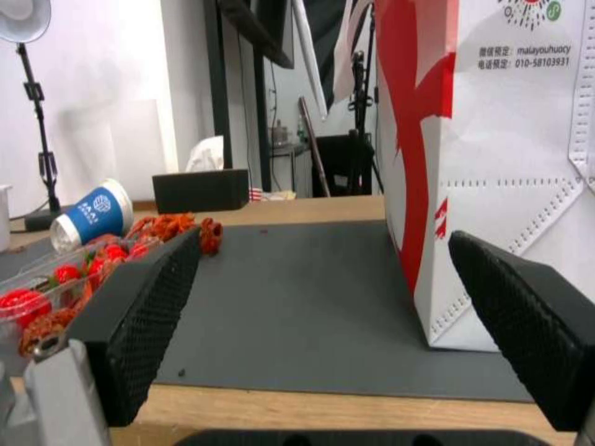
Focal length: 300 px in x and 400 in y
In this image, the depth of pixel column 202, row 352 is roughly 262 mm.
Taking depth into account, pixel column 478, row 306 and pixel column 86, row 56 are 1082 mm apart.
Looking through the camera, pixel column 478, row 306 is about 105 mm away.
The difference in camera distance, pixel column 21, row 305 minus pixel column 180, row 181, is -496 mm.
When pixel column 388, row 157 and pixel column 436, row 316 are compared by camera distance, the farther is pixel column 388, row 157.
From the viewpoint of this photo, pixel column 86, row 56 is 860 mm away.
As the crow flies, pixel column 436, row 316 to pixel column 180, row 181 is 699 mm.
